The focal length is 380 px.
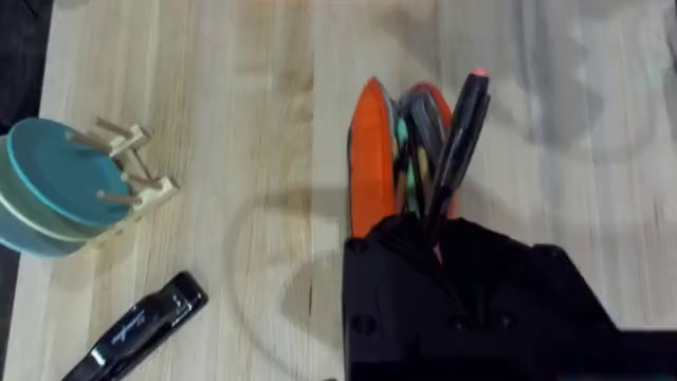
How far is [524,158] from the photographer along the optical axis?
38.9cm

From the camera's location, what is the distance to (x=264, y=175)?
406mm

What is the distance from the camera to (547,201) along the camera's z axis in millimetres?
380

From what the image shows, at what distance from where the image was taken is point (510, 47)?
1.336ft

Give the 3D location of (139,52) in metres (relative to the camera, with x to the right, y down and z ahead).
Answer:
(-0.224, -0.162, 0.439)

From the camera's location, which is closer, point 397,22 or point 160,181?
point 160,181

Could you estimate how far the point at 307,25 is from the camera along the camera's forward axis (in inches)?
16.87

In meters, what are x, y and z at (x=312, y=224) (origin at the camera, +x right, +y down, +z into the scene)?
(-0.023, 0.031, 0.394)

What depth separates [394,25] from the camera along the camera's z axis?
42.1 cm

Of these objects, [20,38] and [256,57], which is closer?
[256,57]

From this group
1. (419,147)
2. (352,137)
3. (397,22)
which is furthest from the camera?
(397,22)

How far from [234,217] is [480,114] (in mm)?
283

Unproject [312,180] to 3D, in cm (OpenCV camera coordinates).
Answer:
(-2.4, -1.5, 40.1)

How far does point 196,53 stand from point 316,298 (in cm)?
30.1

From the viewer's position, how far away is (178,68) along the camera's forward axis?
0.432 m

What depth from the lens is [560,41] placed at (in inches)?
15.91

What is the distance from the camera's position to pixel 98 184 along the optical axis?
36.7cm

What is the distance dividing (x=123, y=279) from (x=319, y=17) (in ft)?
1.154

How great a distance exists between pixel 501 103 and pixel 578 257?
6.66 inches

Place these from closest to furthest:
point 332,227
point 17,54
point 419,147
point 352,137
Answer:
point 352,137 < point 419,147 < point 332,227 < point 17,54

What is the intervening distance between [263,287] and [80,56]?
1.117 ft

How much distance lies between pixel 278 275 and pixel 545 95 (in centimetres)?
32.9
